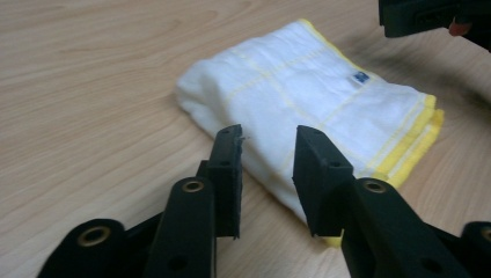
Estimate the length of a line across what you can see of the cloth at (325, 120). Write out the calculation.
Actual span ≈ 13.3 cm
Opposite edges: (240, 43), (397, 185)
Span in pixels = sqrt((397 - 240)^2 + (185 - 43)^2) = 212 px
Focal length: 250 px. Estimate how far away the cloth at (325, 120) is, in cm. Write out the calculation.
Distance from the camera = focal length * actual span / span in pixels = 250 * 13.3 / 212 = 15.7 cm
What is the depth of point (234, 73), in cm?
15.0
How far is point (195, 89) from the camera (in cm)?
15.3
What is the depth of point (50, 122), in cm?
14.3
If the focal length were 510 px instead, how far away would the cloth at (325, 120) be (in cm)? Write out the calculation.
Distance from the camera = focal length * actual span / span in pixels = 510 * 13.3 / 212 = 32.0 cm
